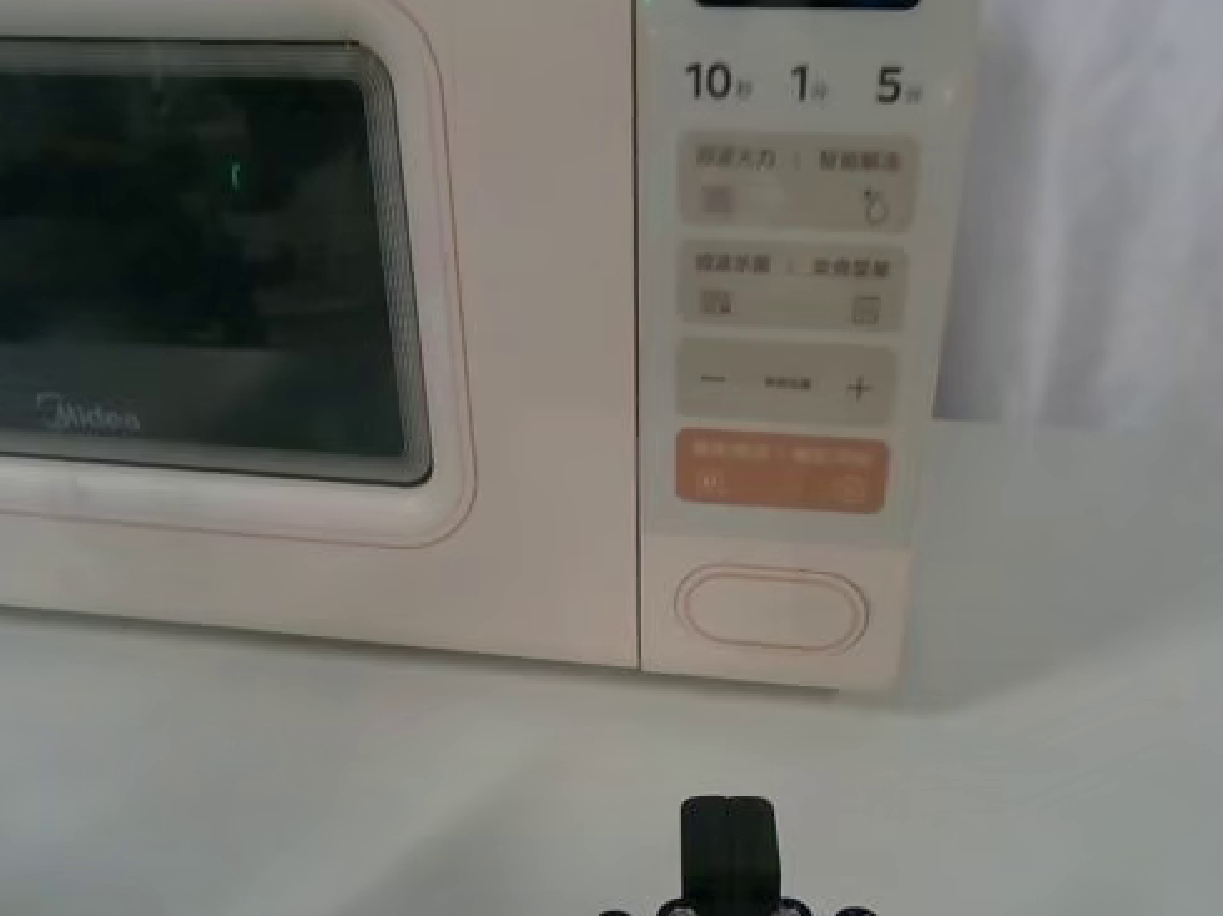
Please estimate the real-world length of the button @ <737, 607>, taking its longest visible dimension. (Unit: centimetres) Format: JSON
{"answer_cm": 5.7}
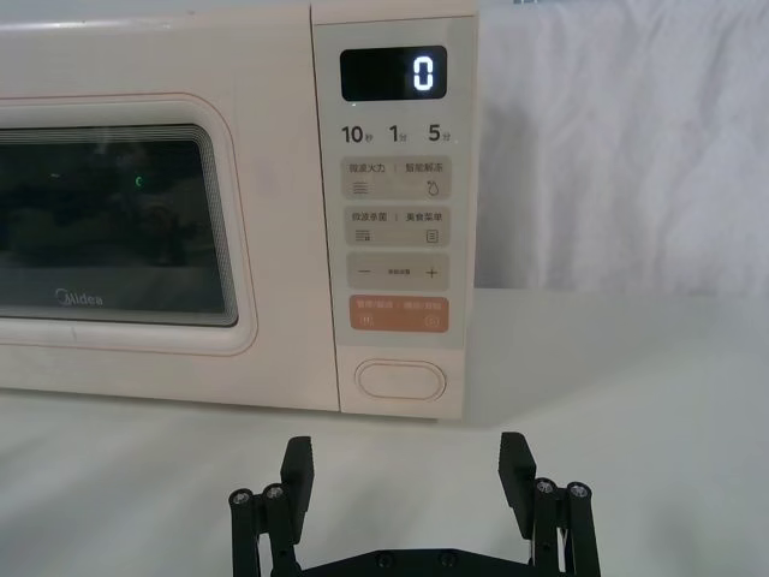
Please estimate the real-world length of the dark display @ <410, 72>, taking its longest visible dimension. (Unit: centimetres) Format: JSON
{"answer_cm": 5.2}
